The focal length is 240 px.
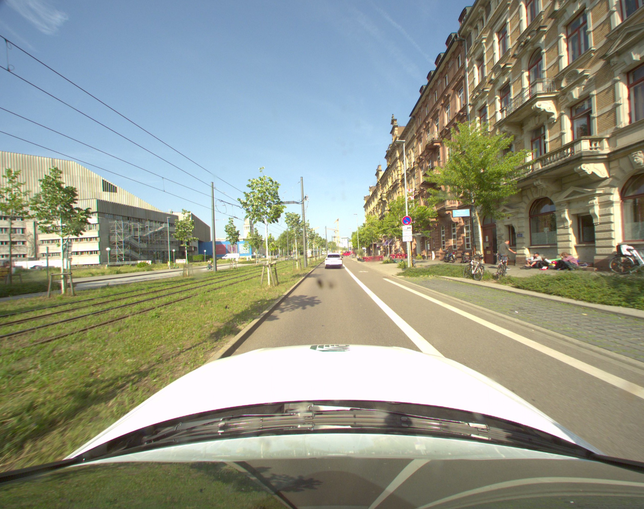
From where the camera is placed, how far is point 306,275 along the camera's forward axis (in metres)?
15.6

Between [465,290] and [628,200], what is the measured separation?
8.32 m

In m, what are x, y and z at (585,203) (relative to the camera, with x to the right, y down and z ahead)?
(11.82, -2.25, 11.01)

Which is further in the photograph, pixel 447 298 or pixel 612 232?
pixel 612 232

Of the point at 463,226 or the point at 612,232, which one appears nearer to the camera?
the point at 612,232

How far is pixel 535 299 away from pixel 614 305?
1.46 m

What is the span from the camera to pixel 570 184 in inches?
456

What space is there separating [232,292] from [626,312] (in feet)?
36.9

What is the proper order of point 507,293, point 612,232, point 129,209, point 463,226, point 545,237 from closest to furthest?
point 507,293
point 612,232
point 545,237
point 463,226
point 129,209

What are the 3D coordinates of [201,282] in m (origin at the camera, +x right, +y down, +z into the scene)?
(-7.73, 1.81, 14.89)

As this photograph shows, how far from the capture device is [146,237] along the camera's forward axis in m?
66.8

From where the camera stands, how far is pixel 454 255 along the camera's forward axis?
2090 centimetres

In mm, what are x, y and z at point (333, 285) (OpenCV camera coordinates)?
(299, 1516, 11228)

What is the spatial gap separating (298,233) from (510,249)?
595 inches

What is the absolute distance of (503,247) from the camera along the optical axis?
1366cm

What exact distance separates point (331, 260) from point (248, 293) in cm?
1403

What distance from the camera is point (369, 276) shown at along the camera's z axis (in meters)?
16.0

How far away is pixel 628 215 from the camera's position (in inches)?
393

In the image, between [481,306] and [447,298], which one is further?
[447,298]

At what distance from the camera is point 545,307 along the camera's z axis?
5.90 m

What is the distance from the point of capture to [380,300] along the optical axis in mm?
7721

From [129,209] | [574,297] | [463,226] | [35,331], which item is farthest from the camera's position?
[129,209]

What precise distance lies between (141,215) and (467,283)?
79595 mm
